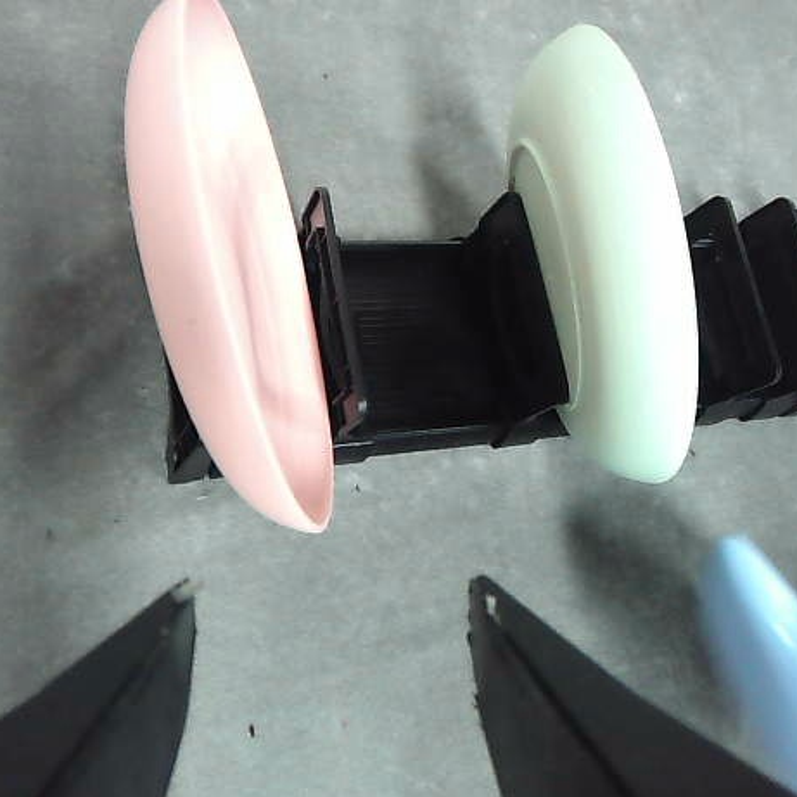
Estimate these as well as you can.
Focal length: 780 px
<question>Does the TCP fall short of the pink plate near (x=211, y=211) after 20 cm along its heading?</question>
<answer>no</answer>
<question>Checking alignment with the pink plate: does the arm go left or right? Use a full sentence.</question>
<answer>To bring the tool in line with the pink plate, nudge it left.</answer>
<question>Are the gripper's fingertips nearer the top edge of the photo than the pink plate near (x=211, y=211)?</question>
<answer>No.</answer>
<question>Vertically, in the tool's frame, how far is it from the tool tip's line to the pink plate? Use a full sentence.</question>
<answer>In the eye-in-hand camera, the up/down gap between the gripper's aim and the pink plate is 5 cm up.</answer>
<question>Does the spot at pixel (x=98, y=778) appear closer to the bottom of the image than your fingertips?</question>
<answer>Yes.</answer>
